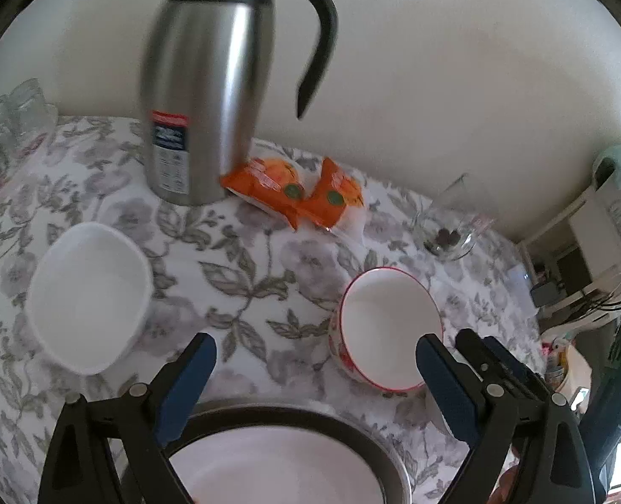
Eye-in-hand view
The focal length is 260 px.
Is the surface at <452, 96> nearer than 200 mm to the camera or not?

No.

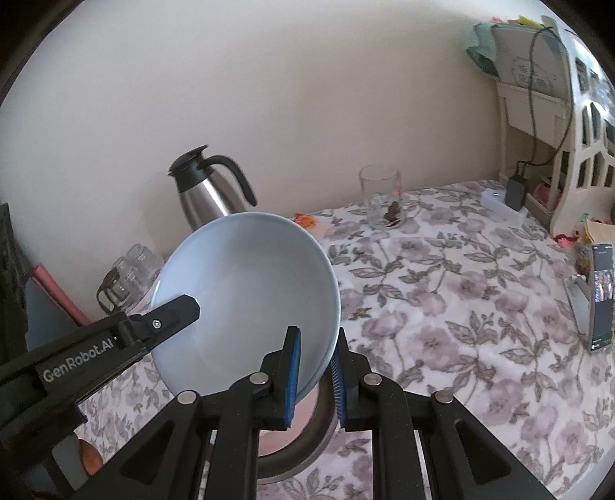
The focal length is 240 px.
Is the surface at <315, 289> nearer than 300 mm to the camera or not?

Yes.

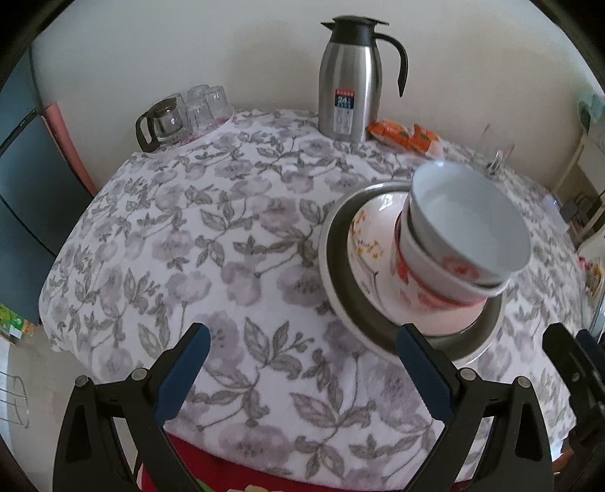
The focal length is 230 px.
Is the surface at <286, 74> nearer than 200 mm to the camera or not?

No.

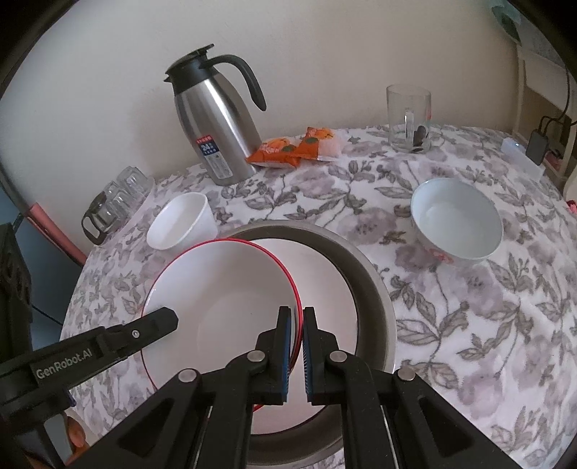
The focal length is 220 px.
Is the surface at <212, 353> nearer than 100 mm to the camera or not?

No.

